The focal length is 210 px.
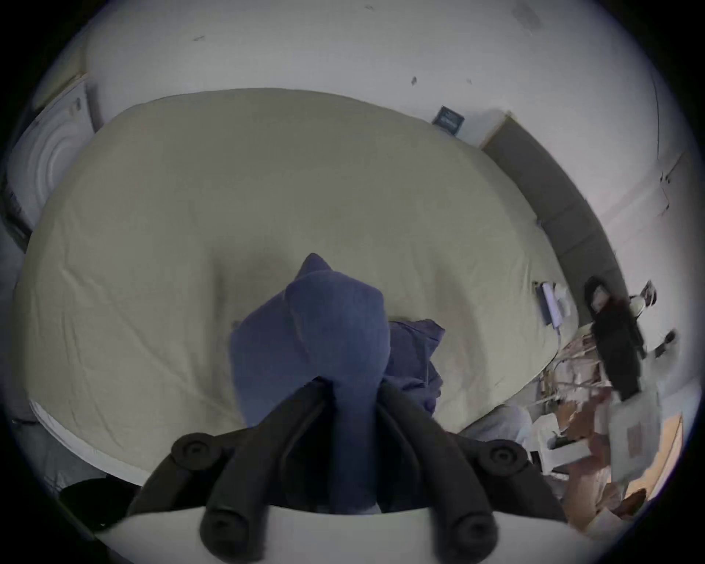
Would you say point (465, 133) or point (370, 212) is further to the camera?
point (465, 133)

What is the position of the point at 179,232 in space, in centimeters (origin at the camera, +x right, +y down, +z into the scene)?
(-25.2, -7.3, 22.7)

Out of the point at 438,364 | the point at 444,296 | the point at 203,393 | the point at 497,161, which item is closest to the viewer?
the point at 203,393

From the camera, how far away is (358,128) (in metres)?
0.505

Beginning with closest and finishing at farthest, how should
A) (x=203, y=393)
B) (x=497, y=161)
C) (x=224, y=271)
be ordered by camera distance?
(x=203, y=393)
(x=224, y=271)
(x=497, y=161)

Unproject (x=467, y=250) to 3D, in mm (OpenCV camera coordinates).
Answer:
(253, -71, 413)

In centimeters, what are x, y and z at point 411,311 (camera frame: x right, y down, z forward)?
(8.8, 4.3, 30.3)

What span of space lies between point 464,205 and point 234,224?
21.63 inches

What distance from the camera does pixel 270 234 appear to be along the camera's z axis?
274 millimetres

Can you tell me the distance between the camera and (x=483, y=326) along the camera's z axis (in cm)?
34.6

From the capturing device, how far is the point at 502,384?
1.025 ft

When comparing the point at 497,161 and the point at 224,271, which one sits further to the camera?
the point at 497,161

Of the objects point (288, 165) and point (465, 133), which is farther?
point (465, 133)

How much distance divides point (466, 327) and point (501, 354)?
11.9cm

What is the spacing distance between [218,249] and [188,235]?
59mm

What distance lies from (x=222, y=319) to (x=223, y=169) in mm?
277

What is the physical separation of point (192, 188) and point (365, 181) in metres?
0.328

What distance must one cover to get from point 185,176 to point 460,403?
24.21 inches

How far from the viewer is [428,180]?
482 millimetres

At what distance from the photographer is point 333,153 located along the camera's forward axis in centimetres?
40.2

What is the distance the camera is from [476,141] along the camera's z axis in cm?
95.7

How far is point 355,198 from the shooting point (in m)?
0.358

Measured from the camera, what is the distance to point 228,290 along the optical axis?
8.87 inches
